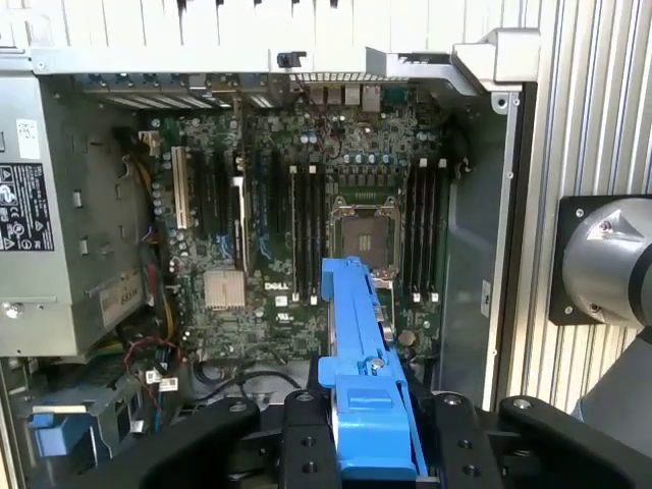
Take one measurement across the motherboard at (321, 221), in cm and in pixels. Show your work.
Physical span ≈ 32.2 cm
Edges: (156, 224), (445, 220)
Span in the image = √((445 - 156)² + (224 - 220)²) = 289 px
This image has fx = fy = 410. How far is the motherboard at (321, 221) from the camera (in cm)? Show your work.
Depth = focal length × physical span / span in the image = 410 × 32.2 / 289 = 45.7 cm
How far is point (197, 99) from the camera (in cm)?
35.8
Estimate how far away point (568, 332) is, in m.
0.52
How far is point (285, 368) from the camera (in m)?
0.50
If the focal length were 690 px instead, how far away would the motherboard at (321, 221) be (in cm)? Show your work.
Depth = focal length × physical span / span in the image = 690 × 32.2 / 289 = 76.9 cm
